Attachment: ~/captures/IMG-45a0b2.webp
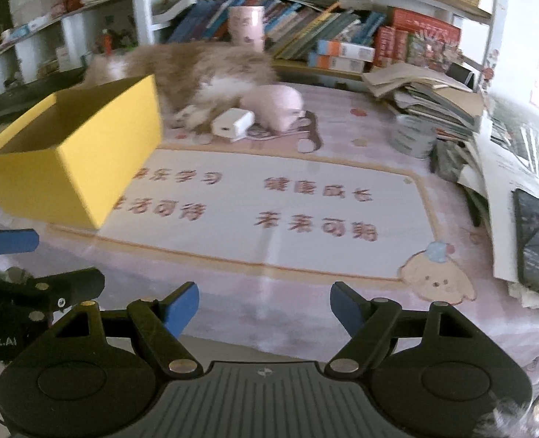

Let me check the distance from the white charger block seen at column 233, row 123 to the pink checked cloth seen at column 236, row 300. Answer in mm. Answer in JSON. {"value_mm": 263}
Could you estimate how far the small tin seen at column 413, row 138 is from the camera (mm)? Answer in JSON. {"value_mm": 402}
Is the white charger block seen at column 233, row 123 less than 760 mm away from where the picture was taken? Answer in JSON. {"value": true}
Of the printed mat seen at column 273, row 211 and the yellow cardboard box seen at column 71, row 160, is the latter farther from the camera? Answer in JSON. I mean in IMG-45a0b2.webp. {"value": false}
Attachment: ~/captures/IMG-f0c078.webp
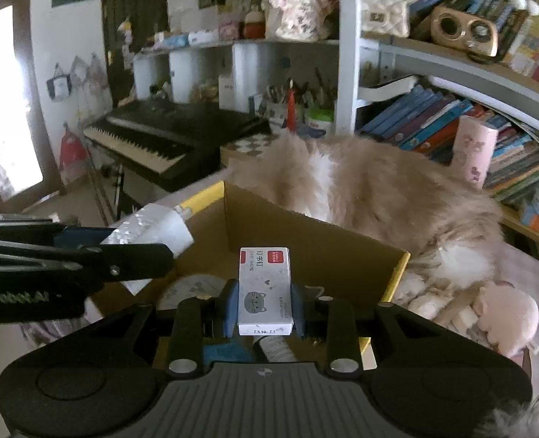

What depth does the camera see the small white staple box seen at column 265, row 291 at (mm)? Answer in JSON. {"value_mm": 122}
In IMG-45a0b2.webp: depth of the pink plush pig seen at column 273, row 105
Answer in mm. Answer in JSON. {"value_mm": 409}
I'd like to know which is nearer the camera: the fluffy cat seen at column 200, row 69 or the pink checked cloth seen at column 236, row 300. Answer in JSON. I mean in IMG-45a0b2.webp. {"value": "pink checked cloth"}
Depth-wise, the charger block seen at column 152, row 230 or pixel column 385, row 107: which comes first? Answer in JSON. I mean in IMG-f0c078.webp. {"value": "charger block seen at column 152, row 230"}
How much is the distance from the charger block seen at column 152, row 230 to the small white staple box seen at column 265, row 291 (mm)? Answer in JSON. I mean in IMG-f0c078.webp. {"value_mm": 72}
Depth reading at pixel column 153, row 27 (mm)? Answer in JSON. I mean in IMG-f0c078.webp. {"value_mm": 1292}
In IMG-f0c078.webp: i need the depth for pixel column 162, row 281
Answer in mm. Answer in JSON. {"value_mm": 312}
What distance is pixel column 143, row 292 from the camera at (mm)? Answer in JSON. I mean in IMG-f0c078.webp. {"value_mm": 287}
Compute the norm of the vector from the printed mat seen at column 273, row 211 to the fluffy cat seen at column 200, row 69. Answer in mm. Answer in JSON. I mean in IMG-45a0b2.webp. {"value_mm": 347}
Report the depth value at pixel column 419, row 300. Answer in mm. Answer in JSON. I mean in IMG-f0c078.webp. {"value_mm": 299}
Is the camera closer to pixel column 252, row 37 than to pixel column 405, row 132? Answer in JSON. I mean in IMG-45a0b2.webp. {"value": false}
